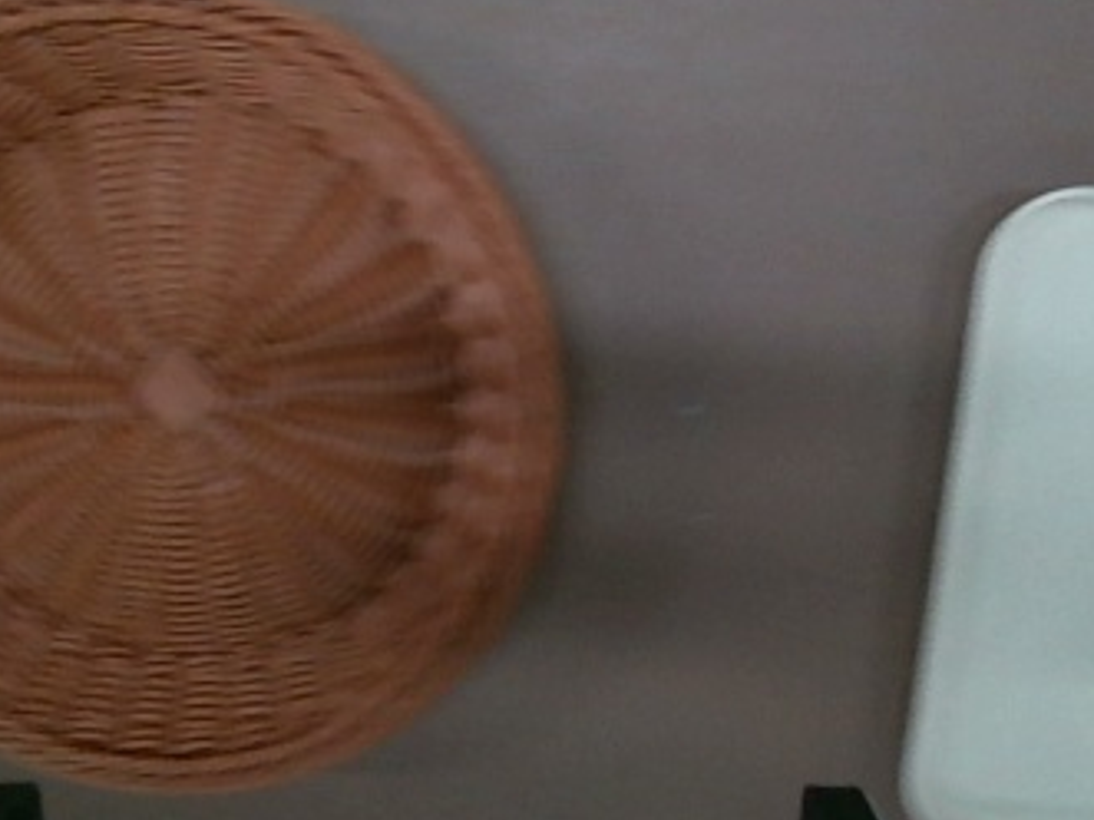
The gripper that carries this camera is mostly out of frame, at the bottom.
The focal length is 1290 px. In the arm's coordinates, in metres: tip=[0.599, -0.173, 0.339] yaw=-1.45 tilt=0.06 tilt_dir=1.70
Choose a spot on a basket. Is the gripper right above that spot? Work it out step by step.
Basket: pixel (147, 381)
Going straight down, the gripper lands at: (541, 406)
Error right in the image ≈ -0.153 m
Error up in the image ≈ 0.003 m
Image right, in the arm's axes = (cos(yaw), sin(yaw)) = (cos(-1.45), sin(-1.45)) = (0.121, -0.993)
Image up, in the arm's axes = (-sin(yaw), cos(yaw)) = (0.993, 0.121)
Move = error right × image right + error up × image up = -0.153 × (0.121, -0.993) + 0.003 × (0.993, 0.121) = (-0.016, 0.152) m
New position = tip + move = (0.599, -0.173) + (-0.016, 0.152) = (0.583, -0.021) m
Distance to move = √((-0.016)² + 0.152²) = 0.153 m
Lined up (within 0.02 m)? 0.153 ≥ 0.02, so no
